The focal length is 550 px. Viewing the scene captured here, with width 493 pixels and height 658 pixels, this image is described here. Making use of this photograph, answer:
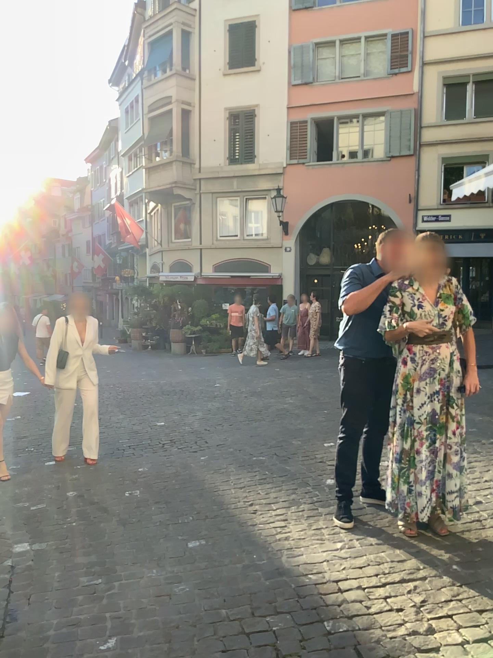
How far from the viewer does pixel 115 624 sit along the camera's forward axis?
238 centimetres

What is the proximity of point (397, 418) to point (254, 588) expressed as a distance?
127cm

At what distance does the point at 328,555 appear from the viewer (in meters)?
2.98

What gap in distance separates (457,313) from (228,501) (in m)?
2.01

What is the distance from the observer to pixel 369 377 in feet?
11.4

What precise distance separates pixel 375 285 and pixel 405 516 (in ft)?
4.52

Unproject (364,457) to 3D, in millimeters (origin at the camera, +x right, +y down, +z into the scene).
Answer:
(805, 917, 3686)

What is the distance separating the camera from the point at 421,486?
321cm

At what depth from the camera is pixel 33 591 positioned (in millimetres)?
2699

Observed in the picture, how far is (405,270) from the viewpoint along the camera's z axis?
10.7ft

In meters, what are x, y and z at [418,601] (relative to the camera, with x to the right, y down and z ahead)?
(0.79, 1.28, 2.49)

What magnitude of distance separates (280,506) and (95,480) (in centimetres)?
165

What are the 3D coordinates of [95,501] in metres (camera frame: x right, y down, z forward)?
(-1.10, 1.31, 3.98)

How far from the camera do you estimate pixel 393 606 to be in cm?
246

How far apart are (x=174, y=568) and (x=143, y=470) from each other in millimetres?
1858

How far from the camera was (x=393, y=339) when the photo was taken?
3273 millimetres

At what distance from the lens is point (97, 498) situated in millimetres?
4027
